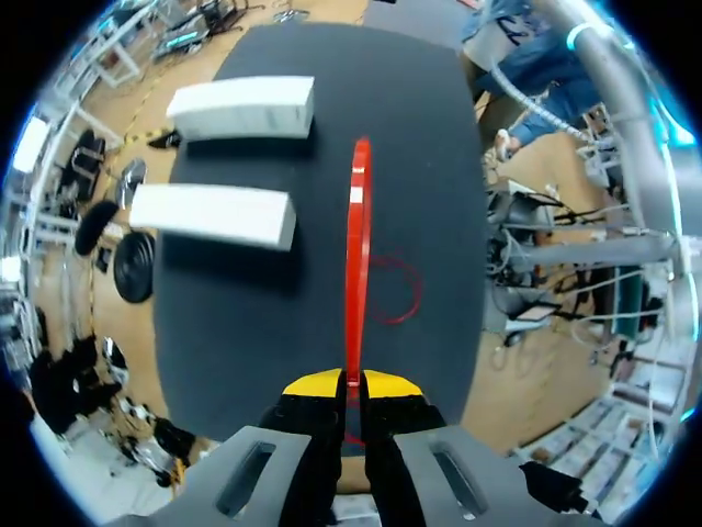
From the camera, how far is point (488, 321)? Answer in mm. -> 1062mm
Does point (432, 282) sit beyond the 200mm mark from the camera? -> Yep
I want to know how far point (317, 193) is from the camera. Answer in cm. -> 38.9cm
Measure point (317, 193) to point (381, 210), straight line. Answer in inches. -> 4.6in
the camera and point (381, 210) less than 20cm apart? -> Nope
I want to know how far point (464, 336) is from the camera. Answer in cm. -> 43.1cm
